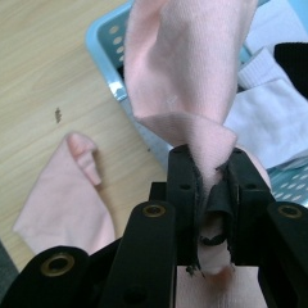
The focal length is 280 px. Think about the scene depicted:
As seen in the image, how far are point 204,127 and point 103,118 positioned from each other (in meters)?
0.220

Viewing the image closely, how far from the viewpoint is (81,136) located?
295 millimetres

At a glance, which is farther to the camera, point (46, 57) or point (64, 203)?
point (46, 57)

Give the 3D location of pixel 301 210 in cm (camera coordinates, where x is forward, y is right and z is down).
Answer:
(7.0, 3.9, 1.5)

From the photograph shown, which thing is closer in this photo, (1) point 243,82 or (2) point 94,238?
(1) point 243,82

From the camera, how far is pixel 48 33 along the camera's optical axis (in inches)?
12.32

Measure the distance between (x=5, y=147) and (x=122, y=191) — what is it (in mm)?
129

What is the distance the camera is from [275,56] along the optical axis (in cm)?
26.6

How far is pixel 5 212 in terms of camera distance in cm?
29.3

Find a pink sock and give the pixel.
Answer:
(185, 77)

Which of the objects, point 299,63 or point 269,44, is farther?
point 269,44

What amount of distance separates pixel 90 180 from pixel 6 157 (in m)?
0.094

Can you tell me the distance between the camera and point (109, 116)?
0.299m

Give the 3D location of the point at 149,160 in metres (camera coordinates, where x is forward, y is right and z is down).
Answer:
(0.292, -0.004, 0.007)

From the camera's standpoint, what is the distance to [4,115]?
305 mm

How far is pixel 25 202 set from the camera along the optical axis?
0.922ft

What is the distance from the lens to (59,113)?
11.89 inches

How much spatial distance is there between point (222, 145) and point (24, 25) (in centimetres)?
30.8
